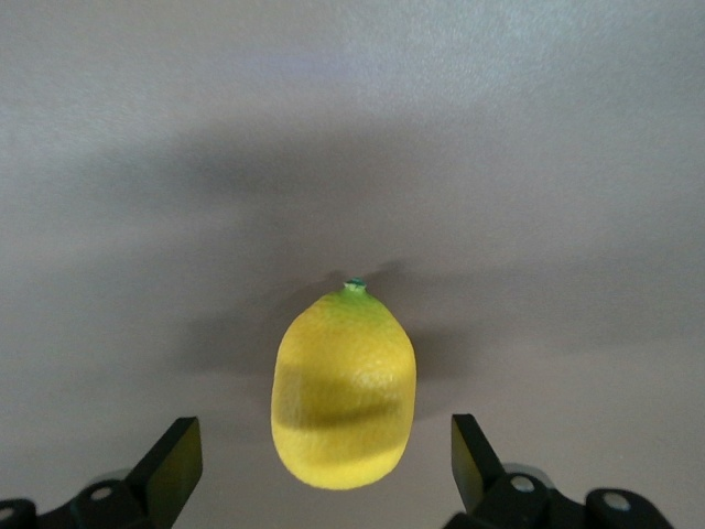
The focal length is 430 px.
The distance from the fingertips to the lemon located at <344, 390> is 1.7cm.
